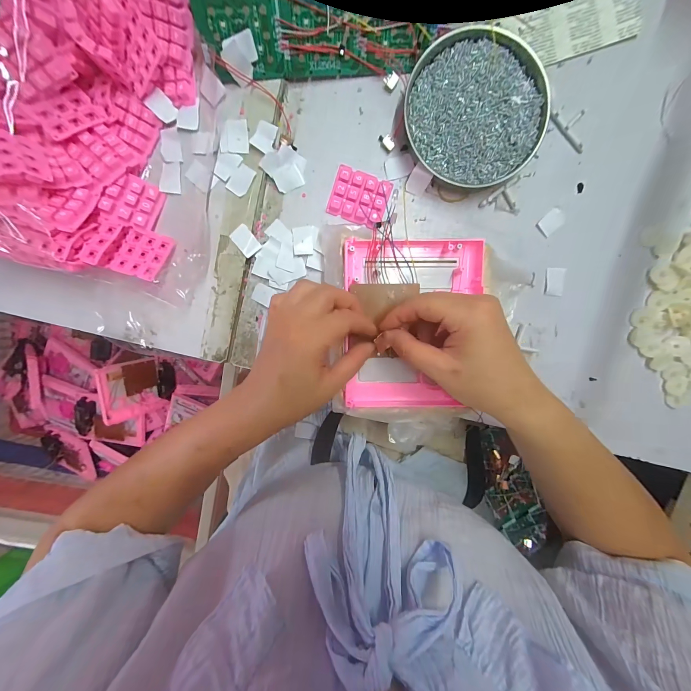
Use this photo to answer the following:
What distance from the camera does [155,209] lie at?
0.295 m

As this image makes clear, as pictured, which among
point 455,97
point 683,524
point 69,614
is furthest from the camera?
point 683,524

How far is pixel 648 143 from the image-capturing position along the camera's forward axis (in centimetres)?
30.2

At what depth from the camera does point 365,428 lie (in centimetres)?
39.5

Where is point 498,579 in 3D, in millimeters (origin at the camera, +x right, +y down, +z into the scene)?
(115, 175, 220)

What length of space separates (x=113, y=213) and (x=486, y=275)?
0.365 metres

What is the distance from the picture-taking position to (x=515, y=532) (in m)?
0.642

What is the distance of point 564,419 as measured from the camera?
0.223 m

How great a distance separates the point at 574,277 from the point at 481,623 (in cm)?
33.0

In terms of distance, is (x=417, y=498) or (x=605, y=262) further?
(x=605, y=262)

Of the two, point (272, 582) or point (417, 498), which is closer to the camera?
point (272, 582)

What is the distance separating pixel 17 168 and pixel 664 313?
24.35 inches

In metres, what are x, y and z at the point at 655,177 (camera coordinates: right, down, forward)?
(0.330, -0.178, 0.312)

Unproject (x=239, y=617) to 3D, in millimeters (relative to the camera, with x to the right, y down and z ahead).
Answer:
(-63, 161, 173)

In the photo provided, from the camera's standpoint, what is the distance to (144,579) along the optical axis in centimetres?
23.4

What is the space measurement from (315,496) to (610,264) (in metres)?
0.391

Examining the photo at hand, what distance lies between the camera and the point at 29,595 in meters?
0.185

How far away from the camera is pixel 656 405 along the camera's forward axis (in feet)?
1.136

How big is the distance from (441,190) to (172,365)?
29.90 inches

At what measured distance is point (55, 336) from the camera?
790mm

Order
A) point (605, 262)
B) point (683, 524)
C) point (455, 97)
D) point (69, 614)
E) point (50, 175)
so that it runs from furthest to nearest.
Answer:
1. point (683, 524)
2. point (605, 262)
3. point (455, 97)
4. point (50, 175)
5. point (69, 614)

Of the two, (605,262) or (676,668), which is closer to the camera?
(676,668)

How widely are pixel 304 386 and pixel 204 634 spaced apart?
0.506 ft
